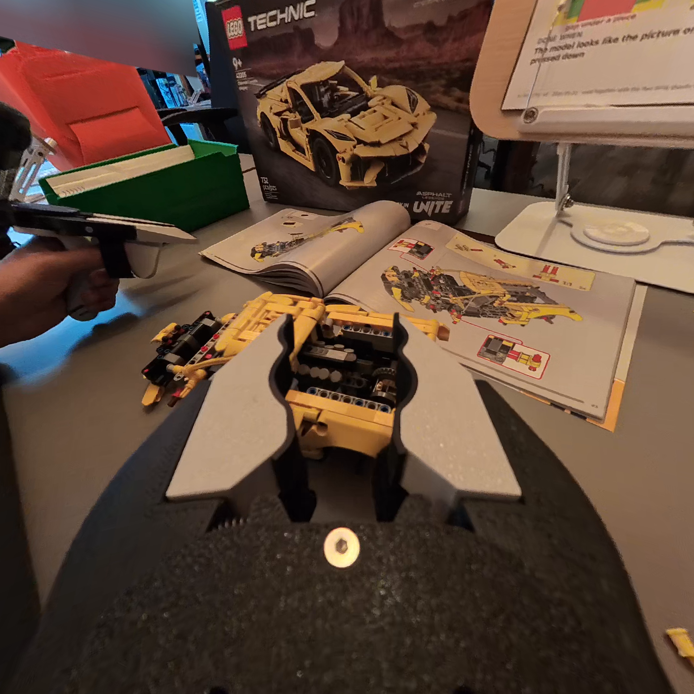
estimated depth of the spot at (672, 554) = 14.5 cm
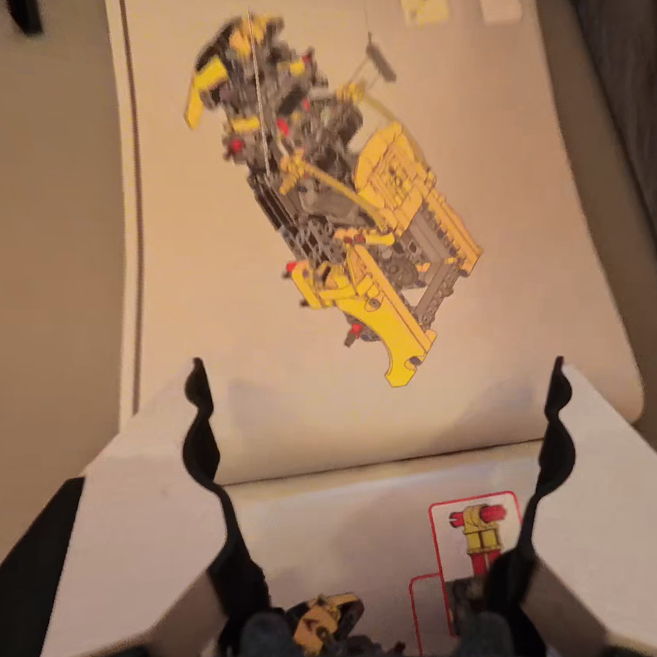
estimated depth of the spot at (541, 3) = 22.5 cm
